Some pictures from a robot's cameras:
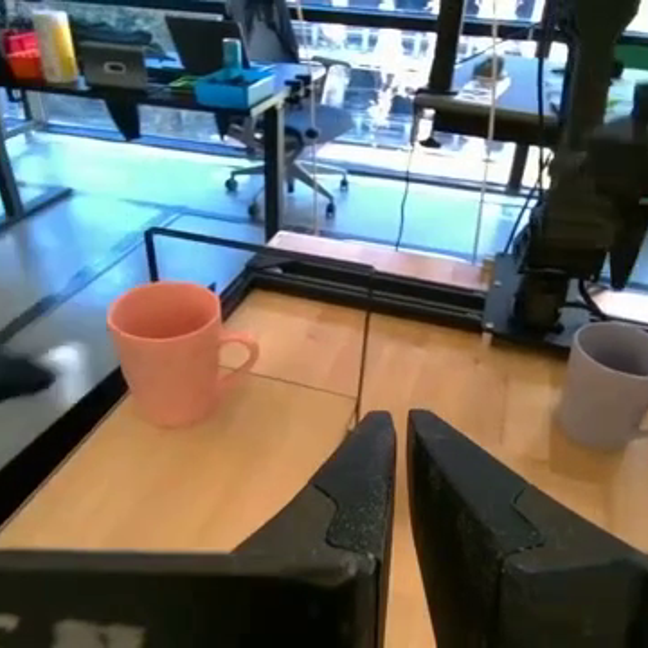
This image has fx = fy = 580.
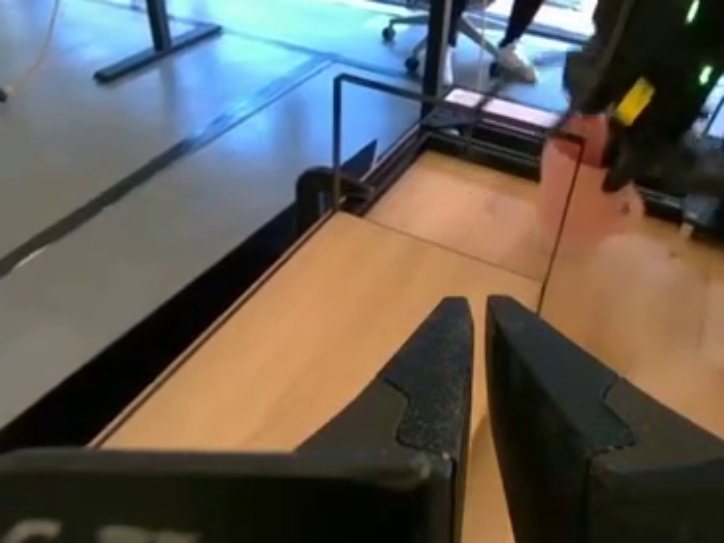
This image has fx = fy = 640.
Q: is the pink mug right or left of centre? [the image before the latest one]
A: Left.
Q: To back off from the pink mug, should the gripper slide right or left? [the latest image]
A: Left.
